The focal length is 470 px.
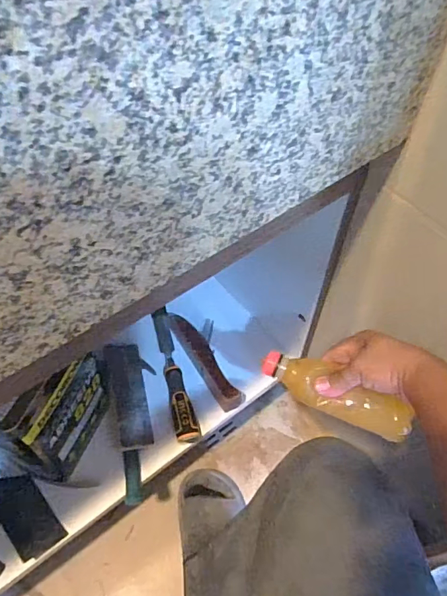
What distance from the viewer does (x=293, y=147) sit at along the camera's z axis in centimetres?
33.7

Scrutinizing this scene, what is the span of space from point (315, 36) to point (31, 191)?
18.6 cm

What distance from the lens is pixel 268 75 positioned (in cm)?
27.2

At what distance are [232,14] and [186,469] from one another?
2.717ft

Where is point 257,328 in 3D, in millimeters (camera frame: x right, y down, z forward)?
(67, 60, 932)

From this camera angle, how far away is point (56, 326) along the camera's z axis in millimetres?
302

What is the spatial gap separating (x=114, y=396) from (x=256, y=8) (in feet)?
2.098

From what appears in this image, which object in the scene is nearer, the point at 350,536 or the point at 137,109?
the point at 137,109

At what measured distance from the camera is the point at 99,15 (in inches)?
7.39

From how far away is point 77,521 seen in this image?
70.7cm

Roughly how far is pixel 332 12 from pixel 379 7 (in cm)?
4.5

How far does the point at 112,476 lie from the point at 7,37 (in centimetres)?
69.6

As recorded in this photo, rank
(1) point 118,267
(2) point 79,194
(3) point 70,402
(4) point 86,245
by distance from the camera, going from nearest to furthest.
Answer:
(2) point 79,194 < (4) point 86,245 < (1) point 118,267 < (3) point 70,402

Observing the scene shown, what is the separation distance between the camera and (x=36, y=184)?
22.1 cm

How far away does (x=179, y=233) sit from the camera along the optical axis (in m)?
0.318

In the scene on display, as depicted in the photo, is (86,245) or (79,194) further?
(86,245)

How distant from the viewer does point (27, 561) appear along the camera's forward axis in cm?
65.9

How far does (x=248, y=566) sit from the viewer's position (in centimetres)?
47.3

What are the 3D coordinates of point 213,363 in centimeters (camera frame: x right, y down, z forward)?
(-1.8, 11.3, 81.9)

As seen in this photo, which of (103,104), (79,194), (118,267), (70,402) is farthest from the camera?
(70,402)

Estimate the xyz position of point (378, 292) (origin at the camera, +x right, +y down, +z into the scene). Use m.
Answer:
(0.194, -0.007, 0.589)

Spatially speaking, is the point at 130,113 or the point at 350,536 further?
the point at 350,536

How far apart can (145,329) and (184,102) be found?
0.659m
